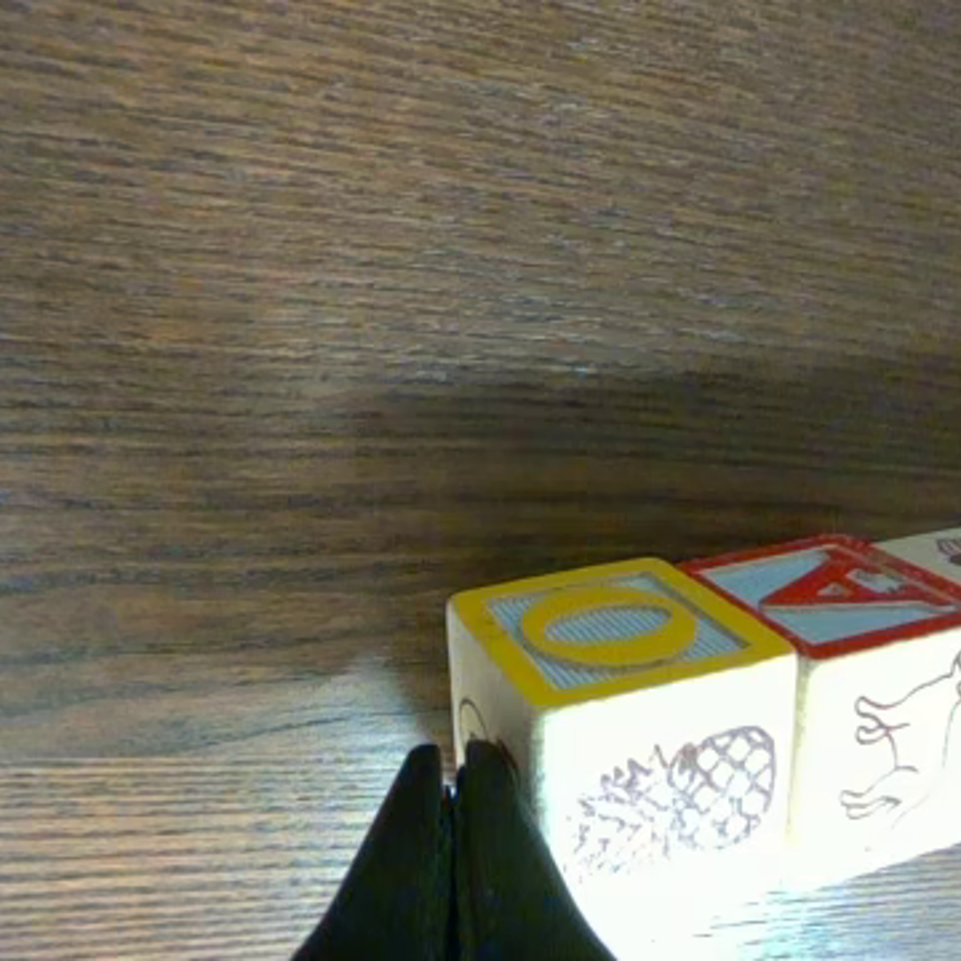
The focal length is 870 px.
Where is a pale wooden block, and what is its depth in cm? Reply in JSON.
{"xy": [900, 642], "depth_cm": 9.4}
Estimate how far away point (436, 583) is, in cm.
10.9
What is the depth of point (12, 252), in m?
0.09
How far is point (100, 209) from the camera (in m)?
0.09
